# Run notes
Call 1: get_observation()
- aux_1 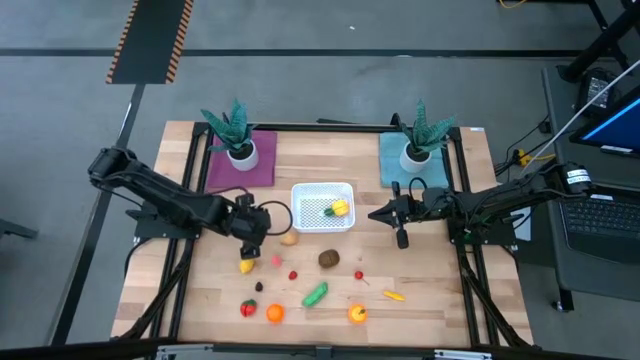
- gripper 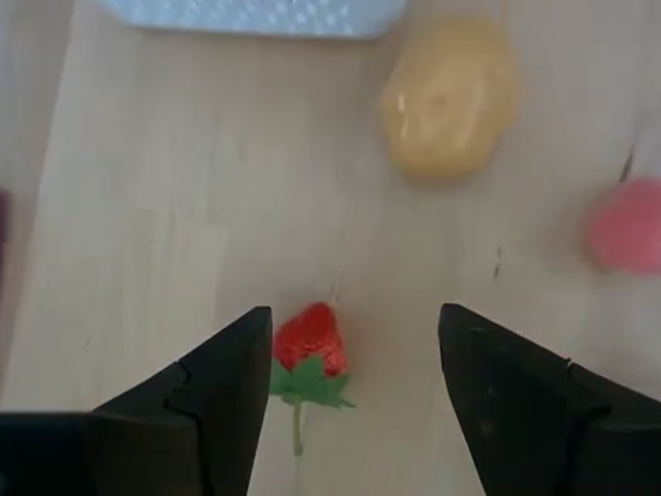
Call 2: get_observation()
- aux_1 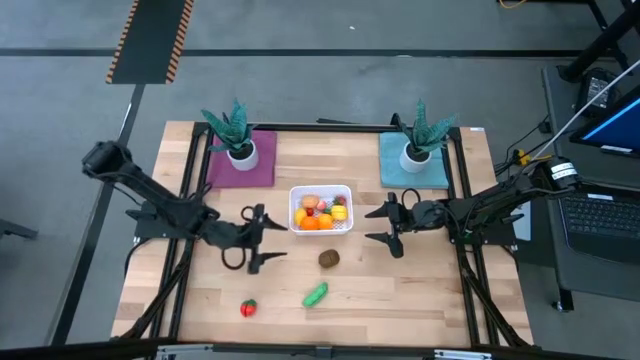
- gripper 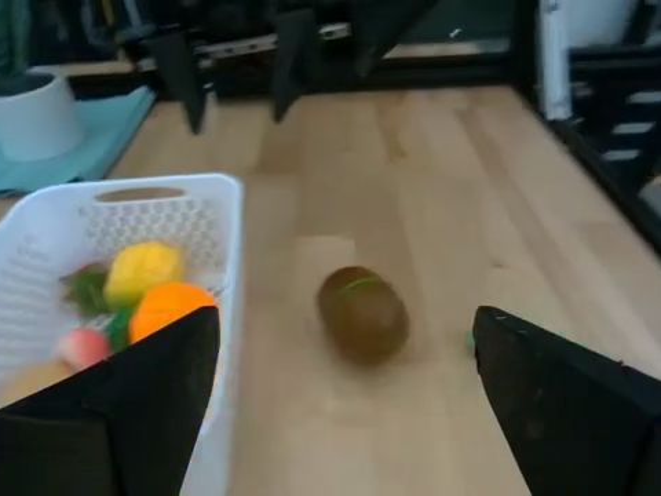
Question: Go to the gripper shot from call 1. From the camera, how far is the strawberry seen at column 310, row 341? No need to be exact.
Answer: 153 millimetres.

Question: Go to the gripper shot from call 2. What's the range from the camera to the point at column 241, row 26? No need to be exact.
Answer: 343 millimetres.

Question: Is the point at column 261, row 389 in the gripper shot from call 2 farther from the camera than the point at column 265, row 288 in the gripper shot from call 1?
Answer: Yes.

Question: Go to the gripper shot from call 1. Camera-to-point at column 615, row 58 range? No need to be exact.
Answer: 164 millimetres.

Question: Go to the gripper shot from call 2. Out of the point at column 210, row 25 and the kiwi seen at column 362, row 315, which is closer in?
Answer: The kiwi seen at column 362, row 315.

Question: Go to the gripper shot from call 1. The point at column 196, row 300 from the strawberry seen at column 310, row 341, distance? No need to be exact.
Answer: 54 millimetres.

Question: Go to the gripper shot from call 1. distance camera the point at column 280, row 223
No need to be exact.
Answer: 175 millimetres.

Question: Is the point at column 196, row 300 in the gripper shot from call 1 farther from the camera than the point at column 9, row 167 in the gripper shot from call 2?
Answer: No.

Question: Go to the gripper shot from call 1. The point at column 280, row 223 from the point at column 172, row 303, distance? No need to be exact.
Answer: 55 millimetres.

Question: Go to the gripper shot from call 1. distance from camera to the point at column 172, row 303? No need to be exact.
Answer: 178 millimetres.

